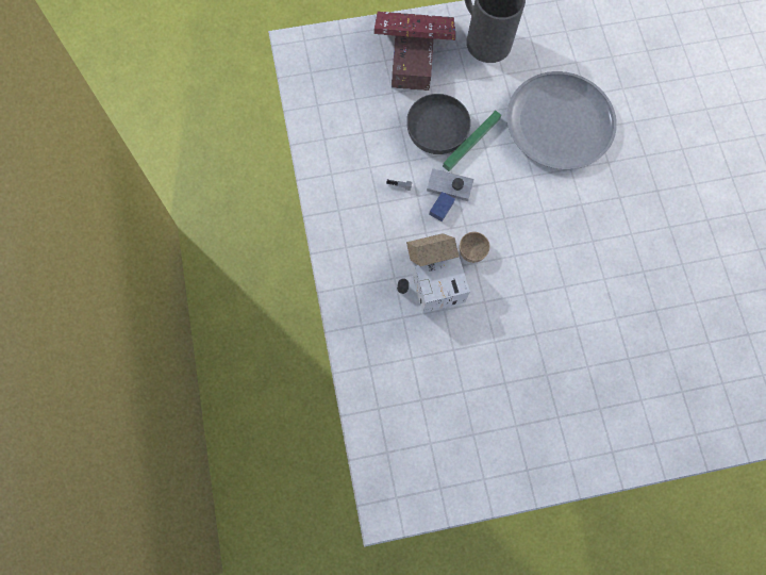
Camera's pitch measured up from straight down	18 degrees
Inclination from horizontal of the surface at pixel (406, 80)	89 degrees
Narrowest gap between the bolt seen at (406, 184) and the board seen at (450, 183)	2.1 centimetres
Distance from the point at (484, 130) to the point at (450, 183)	9.5 centimetres
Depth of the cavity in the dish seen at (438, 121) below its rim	1.3 centimetres
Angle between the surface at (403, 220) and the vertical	90 degrees
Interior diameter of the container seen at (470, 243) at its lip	3.9 centimetres
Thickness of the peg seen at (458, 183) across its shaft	1.6 centimetres
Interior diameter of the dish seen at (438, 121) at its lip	8.8 centimetres
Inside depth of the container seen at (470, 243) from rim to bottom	1.3 centimetres
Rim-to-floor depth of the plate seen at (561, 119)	0.9 centimetres
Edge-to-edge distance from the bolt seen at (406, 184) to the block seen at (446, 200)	3.9 centimetres
